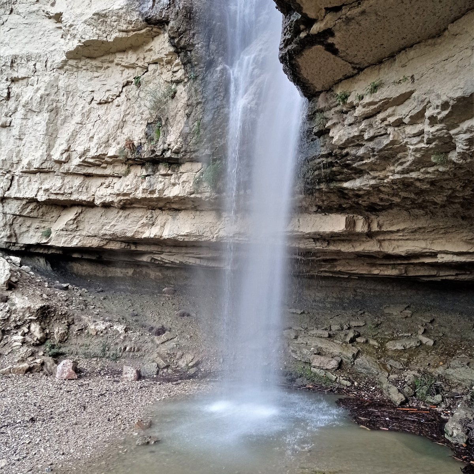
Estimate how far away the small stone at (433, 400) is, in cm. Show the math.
Edge pixels: (425, 401), (442, 398)
Physical size ≈ 32.9 cm
Size in the image = √((442 - 425)² + (401 - 398)²) = 17 px
Focal length ≈ 320 px
Distance from the camera = focal length · physical size / size in the image = 320 · 32.9 / 17 = 619.3 cm
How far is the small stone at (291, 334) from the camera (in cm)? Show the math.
Edge pixels: (283, 334), (298, 334)
Physical size ≈ 38.6 cm
Size in the image = 298 - 283 = 15 px
Distance from the camera = focal length · physical size / size in the image = 320 · 38.6 / 15 = 823.5 cm
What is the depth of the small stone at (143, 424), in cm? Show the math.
Edge pixels: (134, 424), (151, 424)
Physical size ≈ 24.5 cm
Size in the image = 151 - 134 = 17 px
Distance from the camera = focal length · physical size / size in the image = 320 · 24.5 / 17 = 461.2 cm
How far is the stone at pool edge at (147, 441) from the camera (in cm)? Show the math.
Edge pixels: (135, 443), (160, 439)
Physical size ≈ 32.5 cm
Size in the image = √((160 - 135)² + (443 - 439)²) = 25 px
Distance from the camera = focal length · physical size / size in the image = 320 · 32.5 / 25 = 416.0 cm
